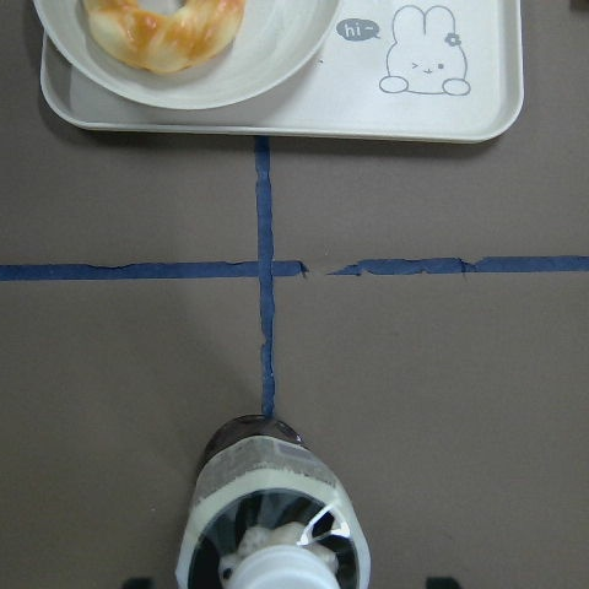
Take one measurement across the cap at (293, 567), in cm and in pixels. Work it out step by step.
True size ~ 2.4 cm
Endpoints: (237, 567), (327, 567)
Size in the image = 327 - 237 = 90 px
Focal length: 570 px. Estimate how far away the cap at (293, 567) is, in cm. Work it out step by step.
Depth = focal length * true size / size in the image = 570 * 2.4 / 90 = 15.2 cm
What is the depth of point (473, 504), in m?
0.346
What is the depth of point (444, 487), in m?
0.347
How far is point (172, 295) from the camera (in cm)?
35.8
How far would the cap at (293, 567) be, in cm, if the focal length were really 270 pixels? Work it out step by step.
Depth = focal length * true size / size in the image = 270 * 2.4 / 90 = 7.2 cm
